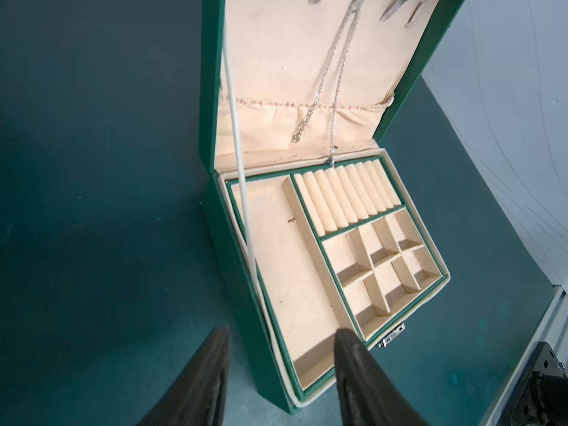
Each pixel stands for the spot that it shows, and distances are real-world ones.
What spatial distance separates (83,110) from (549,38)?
2.627ft

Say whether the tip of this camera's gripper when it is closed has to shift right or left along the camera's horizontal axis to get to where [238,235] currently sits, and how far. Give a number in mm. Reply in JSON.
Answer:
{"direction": "left", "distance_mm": 33}

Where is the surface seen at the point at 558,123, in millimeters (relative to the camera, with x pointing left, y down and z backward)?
(-561, -172, -480)

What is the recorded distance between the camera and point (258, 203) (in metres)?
0.20

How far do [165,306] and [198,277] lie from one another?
0.108 ft

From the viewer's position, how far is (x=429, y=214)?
1.340 feet

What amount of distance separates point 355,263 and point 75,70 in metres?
0.33

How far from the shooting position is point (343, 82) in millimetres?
225

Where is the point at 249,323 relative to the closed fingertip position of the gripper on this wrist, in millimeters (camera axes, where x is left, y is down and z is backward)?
(27, 34, -93)

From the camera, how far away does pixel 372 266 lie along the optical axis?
8.93 inches

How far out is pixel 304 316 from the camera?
193 millimetres

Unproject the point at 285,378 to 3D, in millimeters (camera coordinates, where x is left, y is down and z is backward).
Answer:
(-1, 102, -161)

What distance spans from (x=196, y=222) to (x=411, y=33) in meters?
0.27

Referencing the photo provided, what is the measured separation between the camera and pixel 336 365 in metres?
0.10

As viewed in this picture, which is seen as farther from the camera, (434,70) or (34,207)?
(434,70)

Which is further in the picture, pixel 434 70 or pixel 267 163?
pixel 434 70

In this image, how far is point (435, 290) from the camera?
0.25 meters

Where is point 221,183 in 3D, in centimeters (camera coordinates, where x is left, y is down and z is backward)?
(4.8, -2.1, -18.3)

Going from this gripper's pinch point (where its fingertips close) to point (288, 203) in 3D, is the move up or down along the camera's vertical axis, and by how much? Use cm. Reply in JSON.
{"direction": "up", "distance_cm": 5.6}

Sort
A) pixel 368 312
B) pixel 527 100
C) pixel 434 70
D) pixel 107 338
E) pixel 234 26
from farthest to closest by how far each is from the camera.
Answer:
pixel 434 70 → pixel 527 100 → pixel 368 312 → pixel 107 338 → pixel 234 26

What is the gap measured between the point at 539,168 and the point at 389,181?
48.0cm

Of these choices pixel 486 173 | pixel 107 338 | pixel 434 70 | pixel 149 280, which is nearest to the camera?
pixel 107 338

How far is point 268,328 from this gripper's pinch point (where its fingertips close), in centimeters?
7.6

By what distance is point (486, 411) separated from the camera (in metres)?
0.31

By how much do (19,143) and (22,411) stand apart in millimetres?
178

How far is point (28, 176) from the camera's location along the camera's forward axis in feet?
0.61
